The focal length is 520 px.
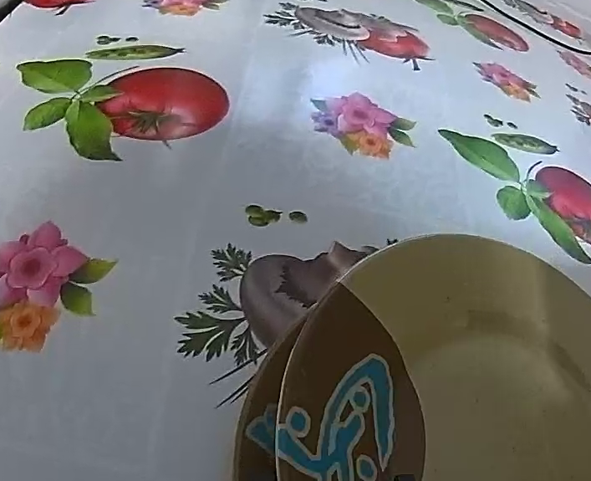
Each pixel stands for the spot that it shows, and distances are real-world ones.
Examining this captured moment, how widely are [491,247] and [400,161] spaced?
10.5 centimetres

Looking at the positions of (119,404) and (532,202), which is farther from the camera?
(532,202)

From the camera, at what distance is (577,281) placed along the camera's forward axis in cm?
23.5

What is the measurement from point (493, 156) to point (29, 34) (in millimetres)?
300

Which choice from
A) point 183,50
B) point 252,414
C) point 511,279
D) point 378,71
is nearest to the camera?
point 252,414

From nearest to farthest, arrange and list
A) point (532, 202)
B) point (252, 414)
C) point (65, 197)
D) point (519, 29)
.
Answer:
1. point (252, 414)
2. point (65, 197)
3. point (532, 202)
4. point (519, 29)

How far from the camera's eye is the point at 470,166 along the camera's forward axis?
0.274 metres

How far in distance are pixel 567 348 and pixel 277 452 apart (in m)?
0.114

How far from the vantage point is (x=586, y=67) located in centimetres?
47.9

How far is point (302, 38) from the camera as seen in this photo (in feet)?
1.081

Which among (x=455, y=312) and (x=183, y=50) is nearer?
(x=455, y=312)

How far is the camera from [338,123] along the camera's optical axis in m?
0.270

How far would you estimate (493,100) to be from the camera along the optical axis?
13.29 inches

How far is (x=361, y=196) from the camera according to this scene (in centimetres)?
23.6

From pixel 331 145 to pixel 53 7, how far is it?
235 millimetres

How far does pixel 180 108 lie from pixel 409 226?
12.7cm

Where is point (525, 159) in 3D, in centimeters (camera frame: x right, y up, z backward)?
(14.0, 5.6, -29.7)

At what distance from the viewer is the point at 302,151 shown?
0.248m

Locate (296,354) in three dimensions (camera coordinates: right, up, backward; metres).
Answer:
(0.000, -0.028, -0.124)

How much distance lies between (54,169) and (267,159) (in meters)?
0.098

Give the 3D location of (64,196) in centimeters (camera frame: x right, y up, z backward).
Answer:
(-9.7, 2.3, -20.3)

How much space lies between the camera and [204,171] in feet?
0.740

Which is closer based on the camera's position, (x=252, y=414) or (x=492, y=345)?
(x=252, y=414)
